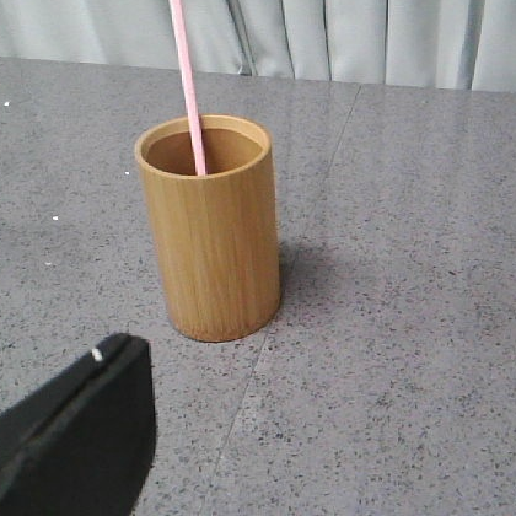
**By how much, and which way, is the yellow-brown bamboo holder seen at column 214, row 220 off to the side of the gripper (m)? Digits only. Positive means right.**
-0.072

**What's the range from the camera to the yellow-brown bamboo holder (m)? Digits only.**
0.349

